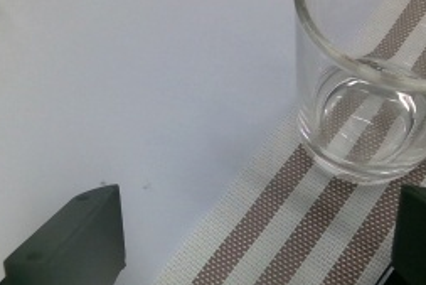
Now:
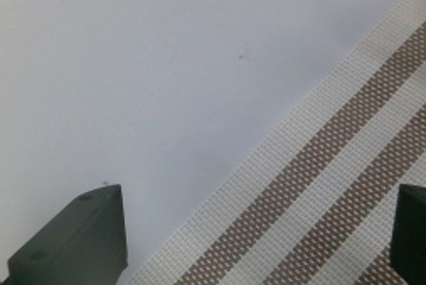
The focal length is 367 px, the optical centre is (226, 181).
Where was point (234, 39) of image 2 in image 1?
[140, 171]
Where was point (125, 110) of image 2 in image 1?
hidden
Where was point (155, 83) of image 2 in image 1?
hidden
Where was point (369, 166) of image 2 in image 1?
out of view
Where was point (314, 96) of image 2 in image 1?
[207, 224]
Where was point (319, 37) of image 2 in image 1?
[210, 167]
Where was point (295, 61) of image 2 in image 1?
[191, 191]
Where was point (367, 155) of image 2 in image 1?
[252, 277]
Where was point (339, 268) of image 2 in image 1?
out of view
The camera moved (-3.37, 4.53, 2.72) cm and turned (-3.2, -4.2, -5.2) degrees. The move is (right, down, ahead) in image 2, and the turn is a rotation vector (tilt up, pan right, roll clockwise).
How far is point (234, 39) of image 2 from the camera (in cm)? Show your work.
In image 1: (140, 171)
Lens distortion: small
Corrected for the turn = (140, 171) rotated by (3.2, 4.2, 5.2) degrees = (170, 144)
Shift in y = 144 − 39 = 105 px
Pixels from centre = 144 − 181 = -37 px
Depth = (focal length × move down − pixels from centre × move ahead) ÷ shift = (367 × 4.53 − (-37) × 2.72) ÷ 105 = (1662.51 − (-100.64)) ÷ 105 = 1763.15 ÷ 105 = 16.8 cm
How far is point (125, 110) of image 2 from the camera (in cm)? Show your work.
In image 1: hidden, so can't triangulate
Depth by eye ≈ 16.5 cm
